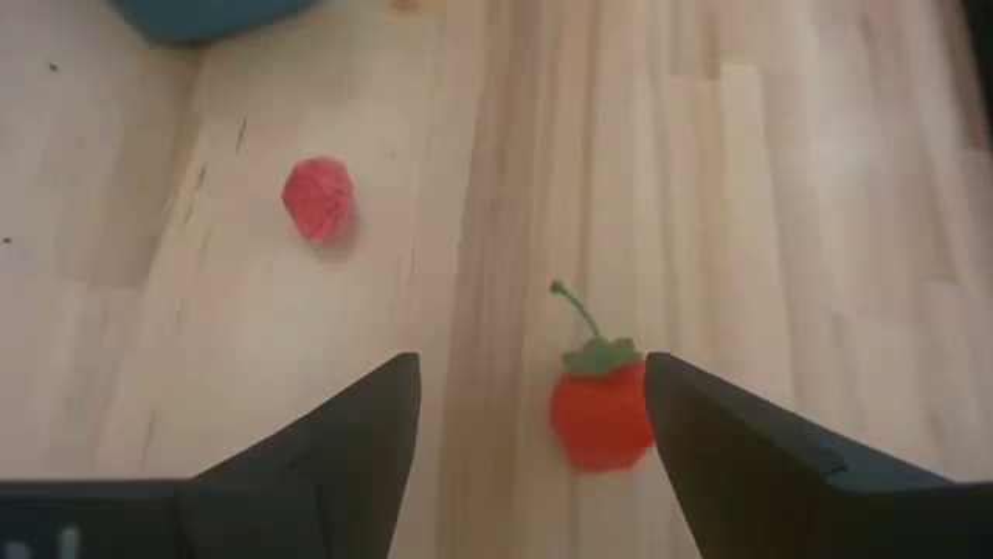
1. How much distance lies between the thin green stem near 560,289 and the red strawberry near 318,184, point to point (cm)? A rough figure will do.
10 centimetres.
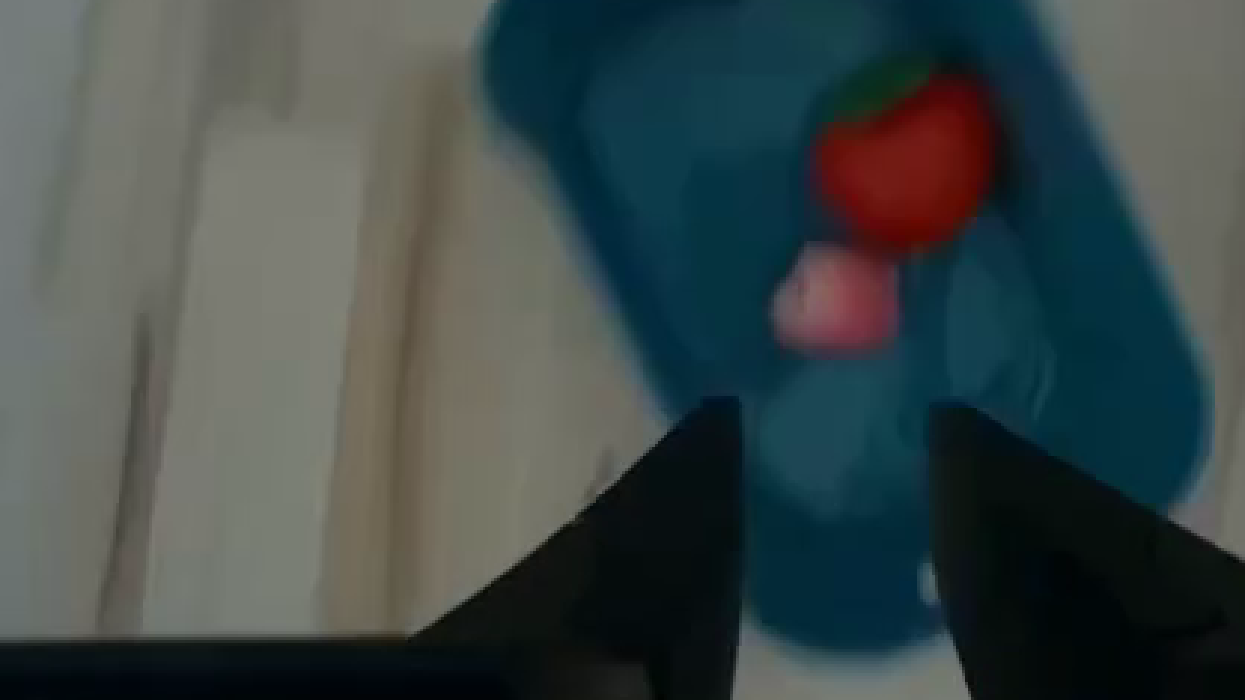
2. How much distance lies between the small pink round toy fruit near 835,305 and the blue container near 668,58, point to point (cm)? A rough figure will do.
7 centimetres.
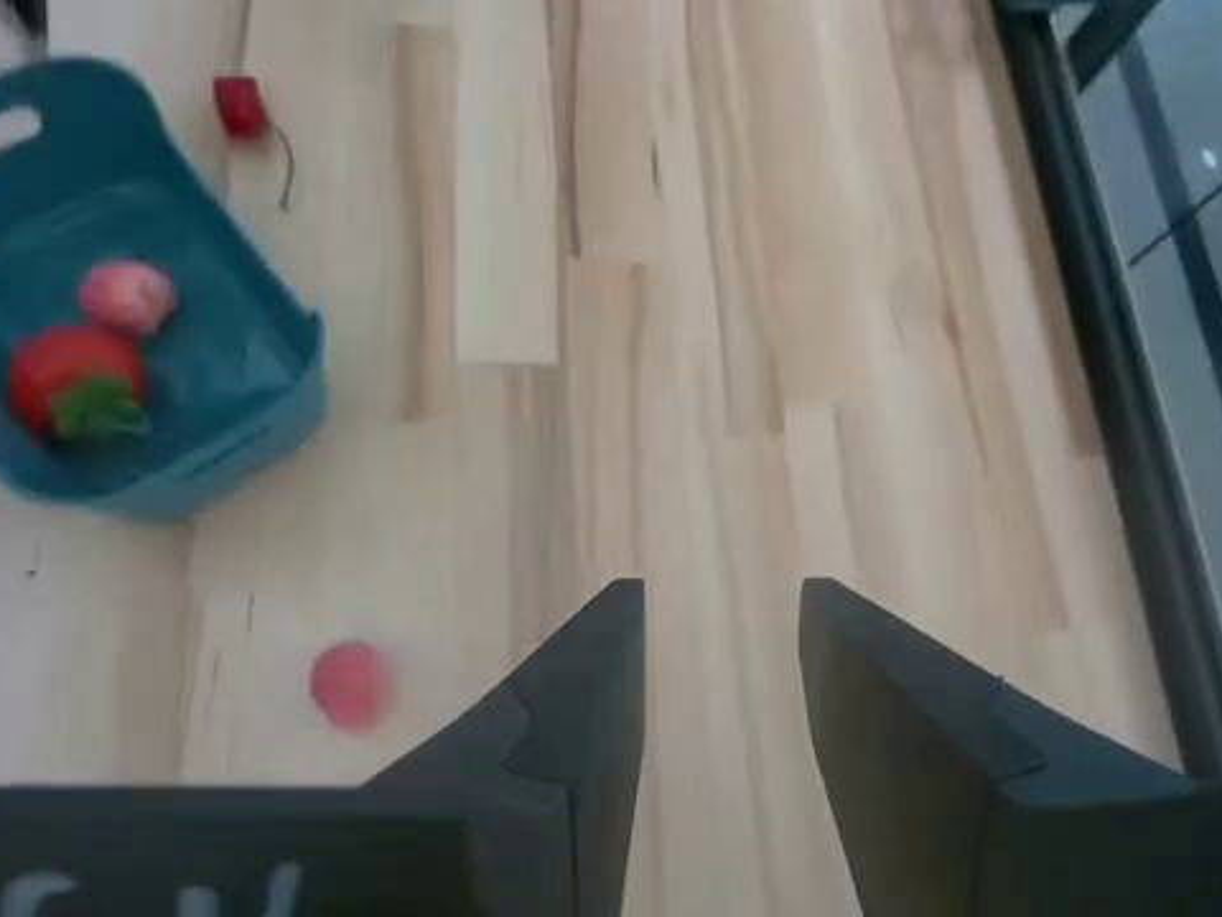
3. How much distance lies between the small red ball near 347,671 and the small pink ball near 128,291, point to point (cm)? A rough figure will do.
16 centimetres.
